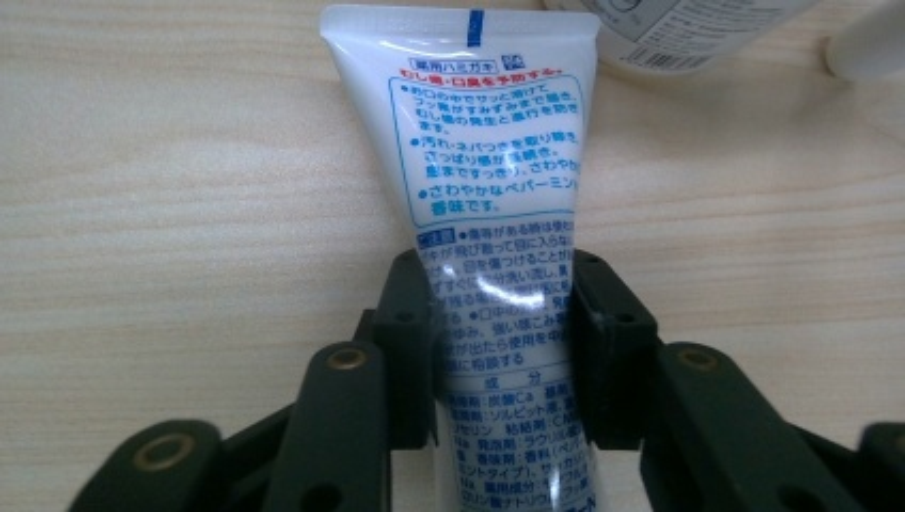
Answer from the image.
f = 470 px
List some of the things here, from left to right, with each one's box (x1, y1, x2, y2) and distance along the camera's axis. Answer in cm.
1. white plastic bottle: [544, 0, 817, 75]; 10.5 cm
2. white cylindrical object: [826, 0, 905, 81]; 12.2 cm

